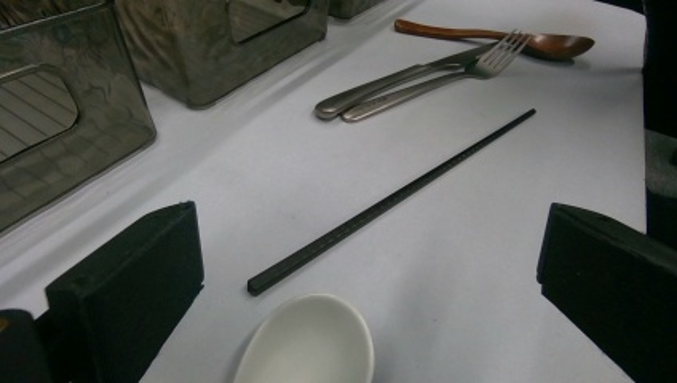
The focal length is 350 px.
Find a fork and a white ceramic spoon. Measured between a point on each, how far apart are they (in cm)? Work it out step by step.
Fork: pixel (489, 64), depth ~ 29.6 cm
White ceramic spoon: pixel (312, 347), depth ~ 12.4 cm
Difference across the image ~ 21.6 cm
Depth difference = 29.6 - 12.4 = 17.2 cm
Straight-line distance = sqrt(difference across the image**2 + depth difference**2) = sqrt(21.6**2 + 17.2**2) = 27.6 cm
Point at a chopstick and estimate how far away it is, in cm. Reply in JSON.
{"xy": [278, 272], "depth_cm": 15.0}
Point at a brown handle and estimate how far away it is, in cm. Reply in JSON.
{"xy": [404, 27], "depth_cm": 32.6}
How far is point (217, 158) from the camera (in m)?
0.20
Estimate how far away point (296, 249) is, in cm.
16.1
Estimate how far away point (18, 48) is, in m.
0.13
